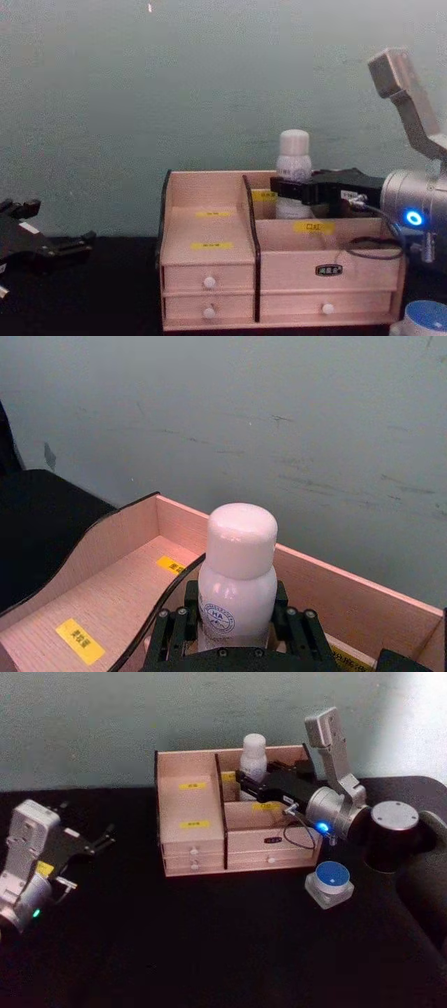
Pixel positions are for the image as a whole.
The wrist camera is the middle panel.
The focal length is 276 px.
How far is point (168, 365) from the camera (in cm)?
33.7
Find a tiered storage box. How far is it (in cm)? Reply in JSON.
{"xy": [90, 549], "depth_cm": 26.1}
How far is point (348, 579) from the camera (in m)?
0.202
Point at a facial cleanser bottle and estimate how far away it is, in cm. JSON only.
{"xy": [238, 575], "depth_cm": 12.3}
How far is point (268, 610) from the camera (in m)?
0.136
